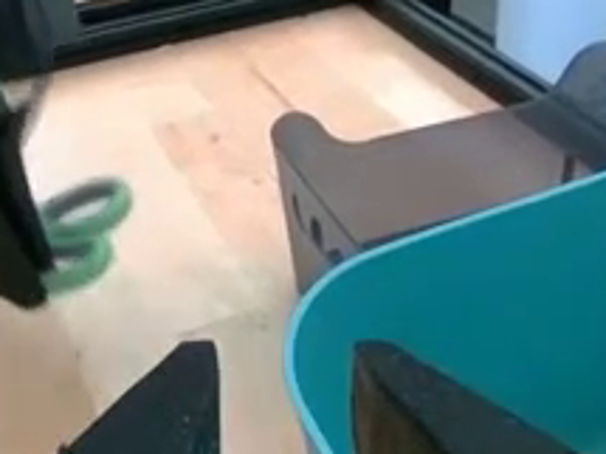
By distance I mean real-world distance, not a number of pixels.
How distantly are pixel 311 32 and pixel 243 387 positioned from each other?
1.206 ft

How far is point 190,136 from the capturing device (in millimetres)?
562

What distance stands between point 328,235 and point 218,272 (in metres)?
0.09

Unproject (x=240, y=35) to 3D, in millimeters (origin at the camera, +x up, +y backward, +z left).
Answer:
(145, -685, 49)

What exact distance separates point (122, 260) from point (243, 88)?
0.19 m

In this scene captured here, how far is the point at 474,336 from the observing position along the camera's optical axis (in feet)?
0.97

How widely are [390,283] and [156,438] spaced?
19.7cm

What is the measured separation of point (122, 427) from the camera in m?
0.08

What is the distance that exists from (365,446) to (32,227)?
281mm

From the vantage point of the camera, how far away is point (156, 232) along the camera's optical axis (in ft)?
1.58

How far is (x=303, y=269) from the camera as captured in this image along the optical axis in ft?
1.36

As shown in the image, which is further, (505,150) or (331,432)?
(505,150)

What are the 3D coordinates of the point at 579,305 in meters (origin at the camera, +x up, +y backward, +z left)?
(-0.026, -0.315, -0.090)

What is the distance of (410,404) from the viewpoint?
87 millimetres

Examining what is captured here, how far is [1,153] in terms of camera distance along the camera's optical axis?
332mm

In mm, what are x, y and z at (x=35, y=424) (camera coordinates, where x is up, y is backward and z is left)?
(-83, -372, 113)

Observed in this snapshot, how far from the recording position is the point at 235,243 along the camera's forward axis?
1.548 ft

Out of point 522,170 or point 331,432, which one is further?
point 522,170

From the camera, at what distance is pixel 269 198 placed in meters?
0.51

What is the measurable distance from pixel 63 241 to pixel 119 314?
0.06 m
